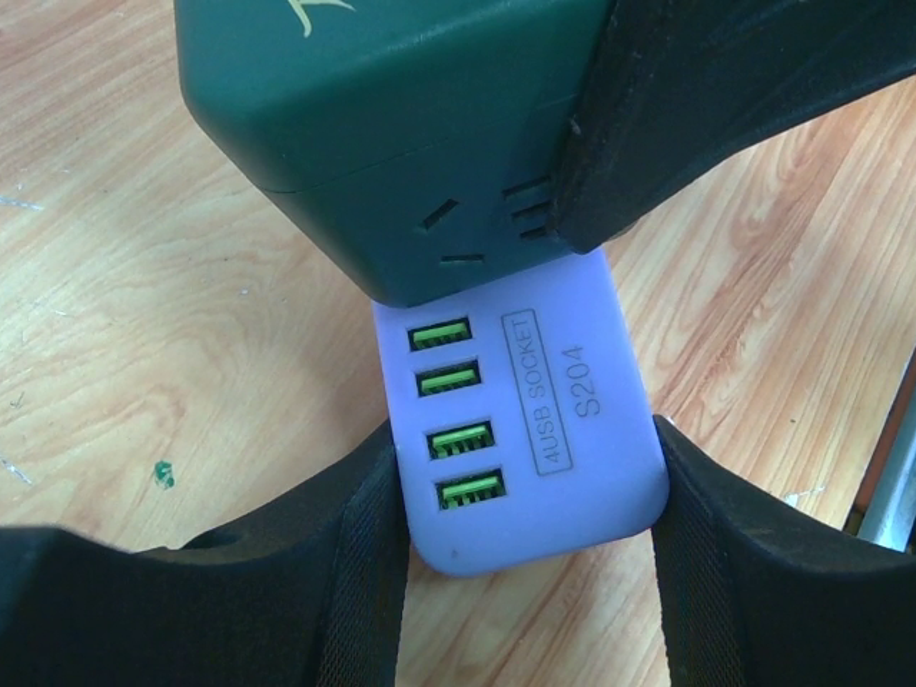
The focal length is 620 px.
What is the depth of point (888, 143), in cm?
25.0
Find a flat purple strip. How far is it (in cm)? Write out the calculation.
Position in the image: (540, 415)
Edges: (484, 287), (551, 555)
Size in pixels = sqrt((551 - 484)^2 + (555 - 287)^2) = 276 px
True size: about 5.2 cm
Depth = focal length * true size / size in pixels = 620 * 5.2 / 276 = 11.7 cm
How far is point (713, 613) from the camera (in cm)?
8.9
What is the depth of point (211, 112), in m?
0.067
